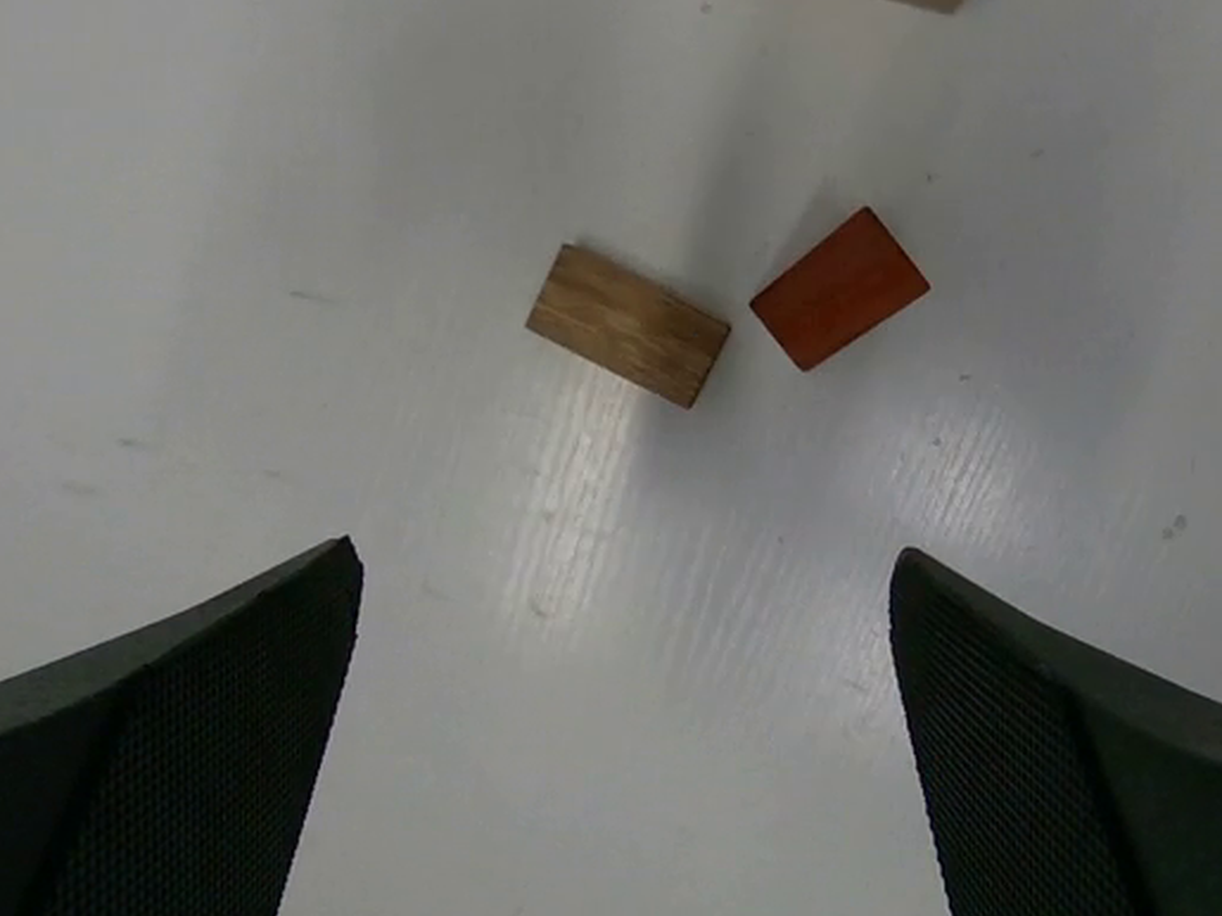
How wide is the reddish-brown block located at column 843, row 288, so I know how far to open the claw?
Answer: 3.0 cm
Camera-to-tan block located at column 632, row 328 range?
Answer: 29.3 cm
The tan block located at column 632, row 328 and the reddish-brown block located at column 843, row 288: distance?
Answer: 6.6 cm
